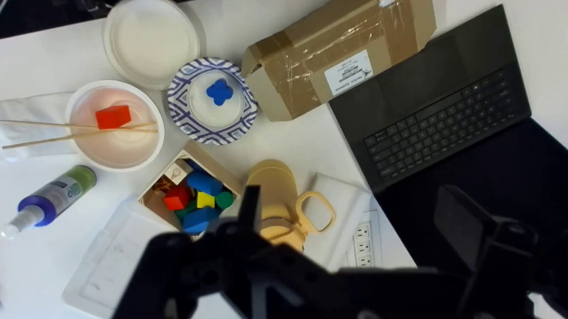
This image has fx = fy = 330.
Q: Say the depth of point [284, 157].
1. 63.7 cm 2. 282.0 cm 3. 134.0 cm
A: 1
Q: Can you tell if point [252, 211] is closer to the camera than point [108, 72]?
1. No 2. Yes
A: 2
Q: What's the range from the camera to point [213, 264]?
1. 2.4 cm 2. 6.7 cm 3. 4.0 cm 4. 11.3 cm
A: 4
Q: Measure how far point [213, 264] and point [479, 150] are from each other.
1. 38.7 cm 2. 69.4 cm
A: 2
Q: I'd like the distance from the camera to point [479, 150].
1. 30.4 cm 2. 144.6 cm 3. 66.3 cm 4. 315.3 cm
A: 3
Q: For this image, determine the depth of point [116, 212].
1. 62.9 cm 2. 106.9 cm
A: 1
